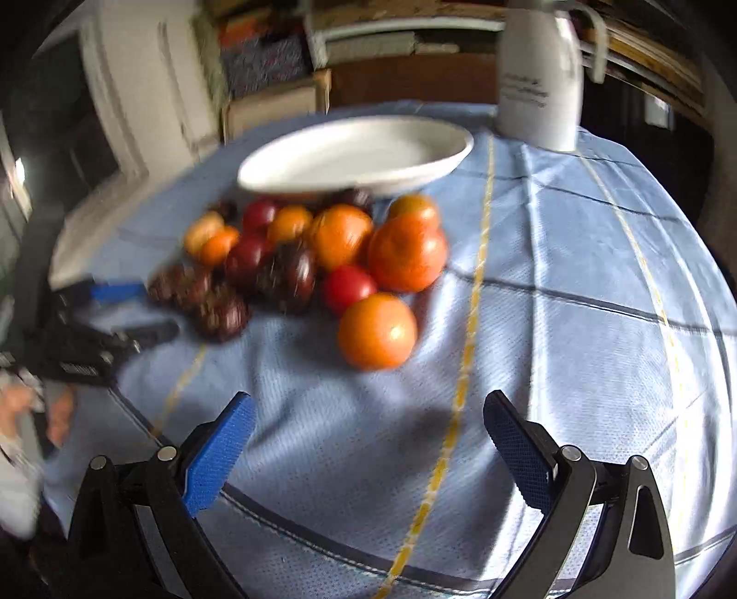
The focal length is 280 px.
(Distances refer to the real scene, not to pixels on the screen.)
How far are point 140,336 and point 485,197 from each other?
30.1 cm

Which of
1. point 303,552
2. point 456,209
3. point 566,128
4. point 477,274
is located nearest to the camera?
point 303,552

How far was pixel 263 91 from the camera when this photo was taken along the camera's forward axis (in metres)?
1.022

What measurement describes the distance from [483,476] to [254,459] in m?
0.107

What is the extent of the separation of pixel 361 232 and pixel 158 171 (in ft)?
4.755

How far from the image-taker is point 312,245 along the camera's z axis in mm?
166

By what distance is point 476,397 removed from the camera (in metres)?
0.124

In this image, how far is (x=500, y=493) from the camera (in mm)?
93

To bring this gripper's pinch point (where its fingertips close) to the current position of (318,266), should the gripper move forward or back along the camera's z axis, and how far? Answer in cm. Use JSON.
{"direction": "forward", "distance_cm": 3.9}

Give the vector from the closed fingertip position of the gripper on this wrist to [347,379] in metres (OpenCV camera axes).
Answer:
(-0.013, -0.003, 0.012)

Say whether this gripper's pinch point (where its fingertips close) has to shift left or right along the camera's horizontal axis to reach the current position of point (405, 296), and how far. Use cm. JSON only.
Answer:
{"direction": "right", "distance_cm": 2.0}

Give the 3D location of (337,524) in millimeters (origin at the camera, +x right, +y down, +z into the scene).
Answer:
(-14, 89, 95)

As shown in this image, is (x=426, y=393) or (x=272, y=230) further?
(x=272, y=230)

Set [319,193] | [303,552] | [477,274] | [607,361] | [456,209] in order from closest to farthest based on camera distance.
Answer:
[303,552]
[607,361]
[477,274]
[319,193]
[456,209]

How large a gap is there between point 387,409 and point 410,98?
1.256 meters

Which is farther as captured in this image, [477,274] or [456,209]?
[456,209]

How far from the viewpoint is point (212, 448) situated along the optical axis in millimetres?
72

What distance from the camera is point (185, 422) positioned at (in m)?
0.132

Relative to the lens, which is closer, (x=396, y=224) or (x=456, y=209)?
(x=396, y=224)

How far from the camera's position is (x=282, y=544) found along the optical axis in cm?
8.9

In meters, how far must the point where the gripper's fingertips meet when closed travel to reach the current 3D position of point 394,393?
0.011

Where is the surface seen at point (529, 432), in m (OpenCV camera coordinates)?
(0.051, 0.039, 0.076)

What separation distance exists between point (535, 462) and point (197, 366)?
18.7cm

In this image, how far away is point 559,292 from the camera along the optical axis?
0.156m

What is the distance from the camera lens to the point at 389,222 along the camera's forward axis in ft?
0.527

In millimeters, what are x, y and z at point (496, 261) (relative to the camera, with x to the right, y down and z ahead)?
(87, -36, 180)

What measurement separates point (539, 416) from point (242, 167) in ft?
1.151
